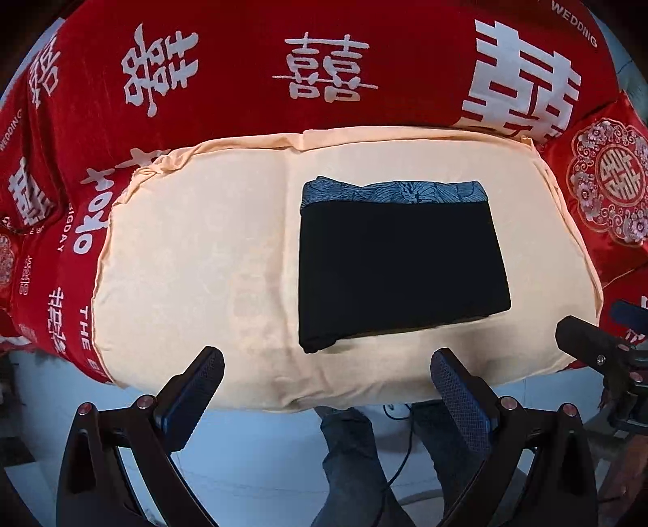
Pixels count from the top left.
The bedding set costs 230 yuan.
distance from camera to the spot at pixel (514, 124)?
37.4 centimetres

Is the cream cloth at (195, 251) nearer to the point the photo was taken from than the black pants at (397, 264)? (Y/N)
N

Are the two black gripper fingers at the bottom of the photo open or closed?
The gripper fingers are open, with a wide gap between them.

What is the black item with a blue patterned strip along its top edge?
A folded piece of fabric

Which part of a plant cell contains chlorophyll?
The chloroplast

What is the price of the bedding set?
230 yuan

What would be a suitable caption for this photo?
A folded black fabric item lies on a cream cloth over red wedding bedding, with robot grippers in the foreground.

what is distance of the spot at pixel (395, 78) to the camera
34.4 centimetres

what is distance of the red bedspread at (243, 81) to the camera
34.1 centimetres

